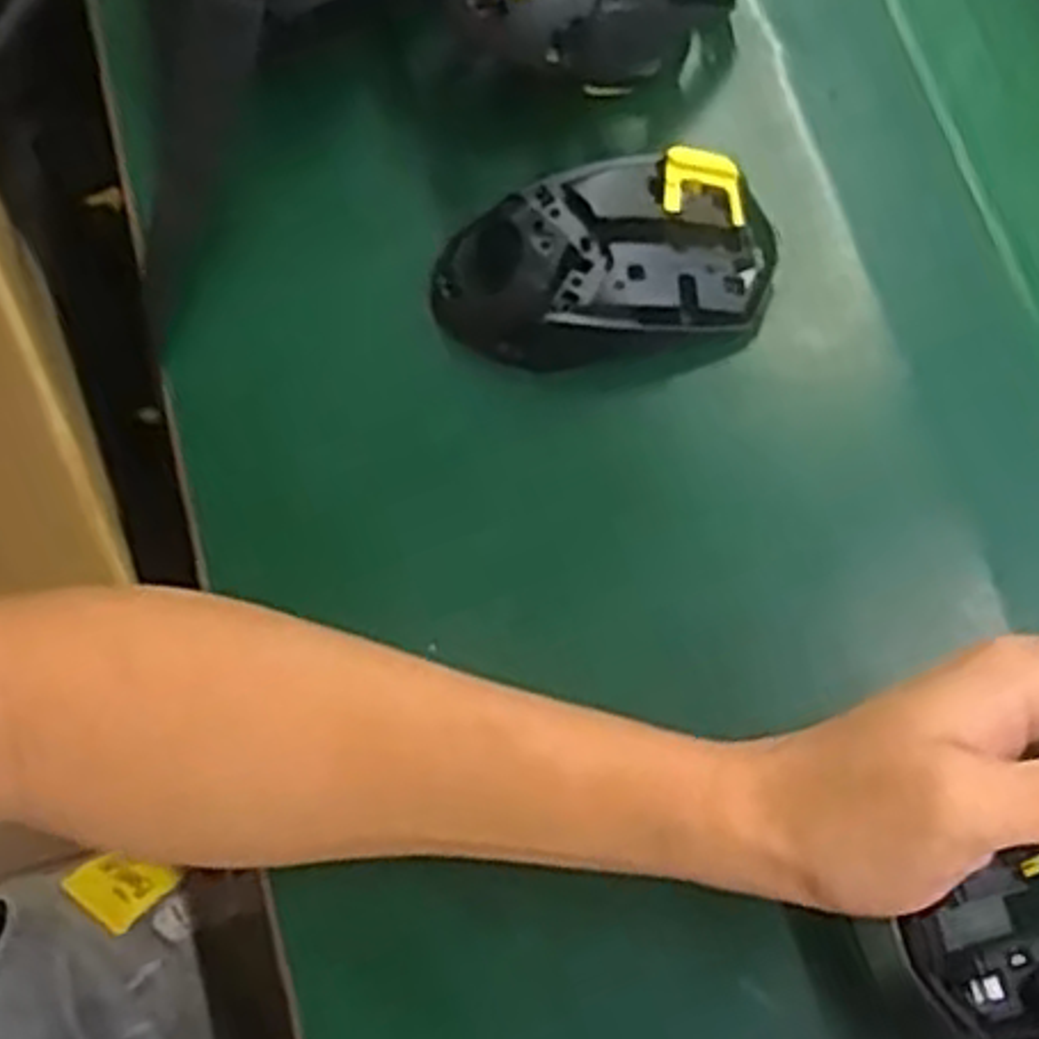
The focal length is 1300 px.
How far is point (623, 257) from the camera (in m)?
0.442
